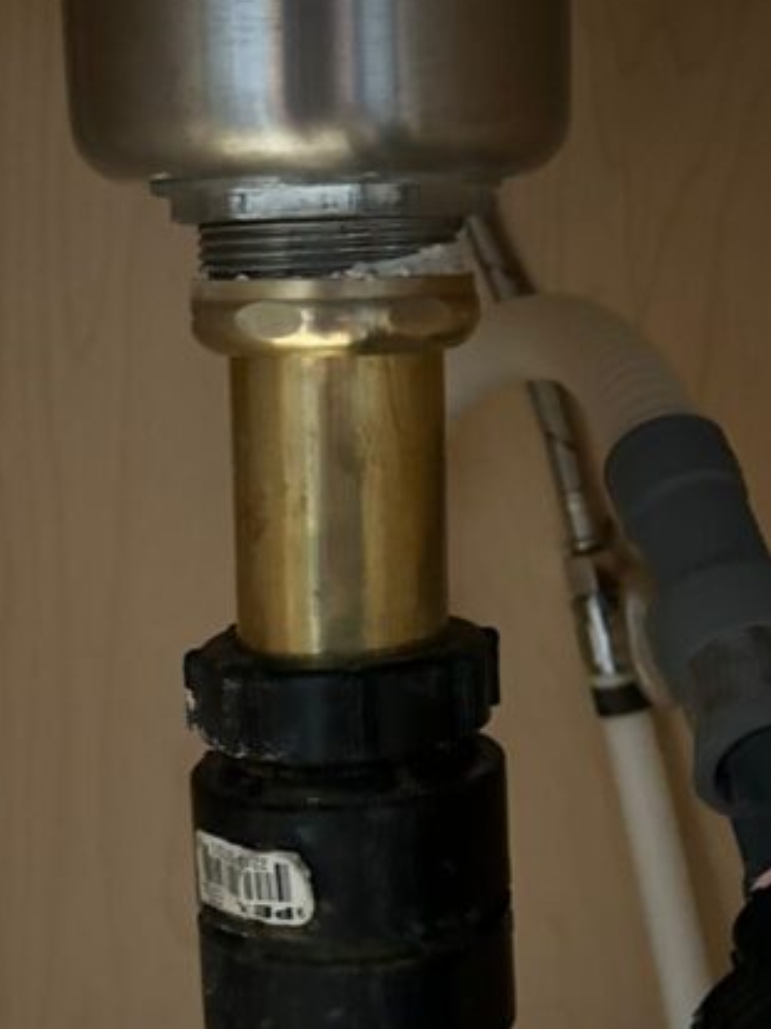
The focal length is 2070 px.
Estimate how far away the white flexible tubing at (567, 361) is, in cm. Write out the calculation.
Edge pixels: (464, 342), (695, 411)
Real span ≈ 8.1 cm
Apparent span = √((695 - 464)² + (411 - 342)²) = 241 px
Distance from the camera = focal length × real span / apparent span = 2070 × 8.1 / 241 = 69.6 cm
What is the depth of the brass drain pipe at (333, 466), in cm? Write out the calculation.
Edge pixels: (333, 277), (333, 665)
Real span ≈ 10.0 cm
Apparent span = 665 - 277 = 388 px
Distance from the camera = focal length × real span / apparent span = 2070 × 10.0 / 388 = 53.4 cm
